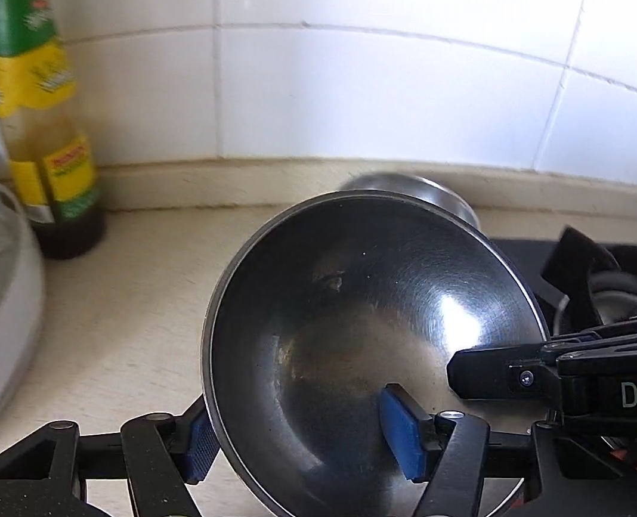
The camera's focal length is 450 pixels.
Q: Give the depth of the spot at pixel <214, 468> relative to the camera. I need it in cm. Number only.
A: 22.6
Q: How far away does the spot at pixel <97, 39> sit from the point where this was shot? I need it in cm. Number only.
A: 29.9
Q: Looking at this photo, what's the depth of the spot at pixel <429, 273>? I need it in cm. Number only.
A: 16.1
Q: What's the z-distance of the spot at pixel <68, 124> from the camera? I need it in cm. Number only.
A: 28.1
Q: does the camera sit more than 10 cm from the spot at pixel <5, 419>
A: Yes
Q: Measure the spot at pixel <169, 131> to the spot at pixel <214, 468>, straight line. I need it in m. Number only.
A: 0.280
